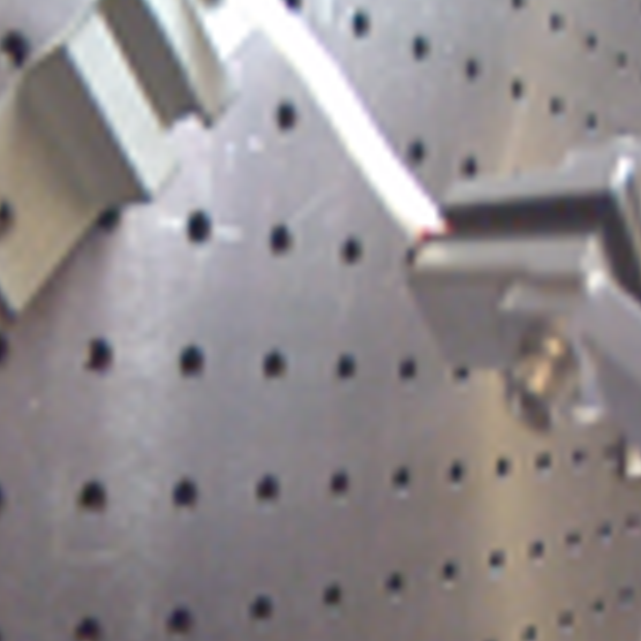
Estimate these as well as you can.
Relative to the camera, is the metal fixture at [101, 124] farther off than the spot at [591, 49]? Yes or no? no
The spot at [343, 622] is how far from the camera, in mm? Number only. 227
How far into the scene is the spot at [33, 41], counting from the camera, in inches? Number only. 6.4
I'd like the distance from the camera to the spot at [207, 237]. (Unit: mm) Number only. 198
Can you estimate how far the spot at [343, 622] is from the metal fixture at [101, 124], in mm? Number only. 133
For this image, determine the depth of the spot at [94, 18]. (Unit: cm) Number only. 14.2
